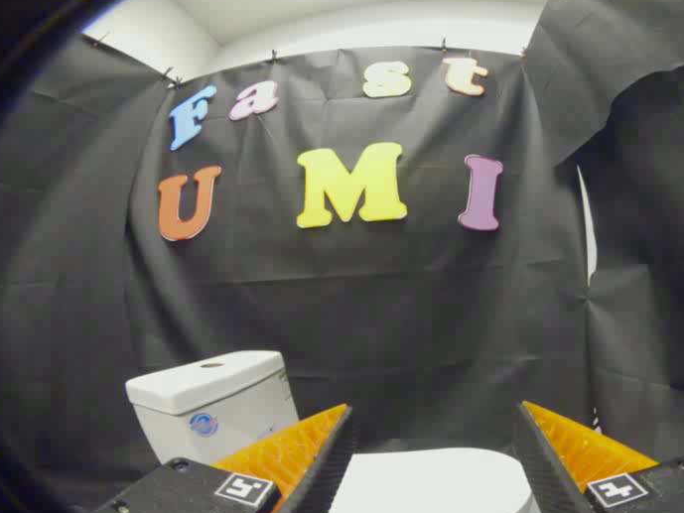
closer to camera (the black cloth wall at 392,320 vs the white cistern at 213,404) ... the white cistern
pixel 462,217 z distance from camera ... 107.5 centimeters
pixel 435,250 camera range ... 109.4 centimeters
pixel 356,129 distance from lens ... 119.9 centimeters
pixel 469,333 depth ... 108.1 centimeters
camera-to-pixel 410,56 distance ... 123.1 centimeters
